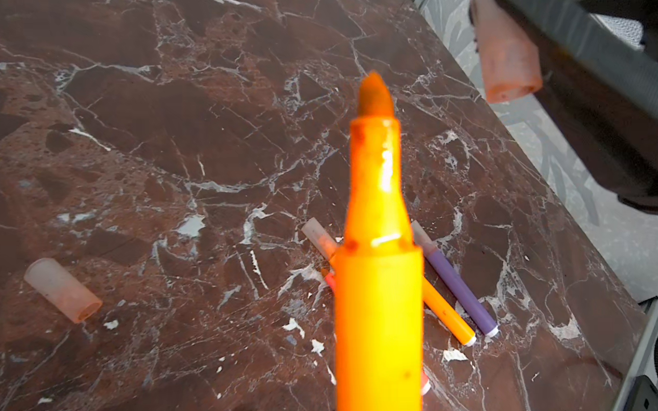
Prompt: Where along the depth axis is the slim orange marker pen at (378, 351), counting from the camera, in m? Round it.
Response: It's about 0.05 m away.

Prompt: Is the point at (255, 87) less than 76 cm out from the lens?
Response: Yes

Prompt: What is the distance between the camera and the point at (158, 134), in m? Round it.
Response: 0.31 m from the camera.

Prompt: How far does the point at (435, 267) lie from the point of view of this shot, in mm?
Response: I'd estimate 343 mm.

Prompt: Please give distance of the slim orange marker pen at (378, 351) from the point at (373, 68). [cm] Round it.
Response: Close to 51 cm.

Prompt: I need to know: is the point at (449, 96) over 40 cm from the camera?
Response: Yes

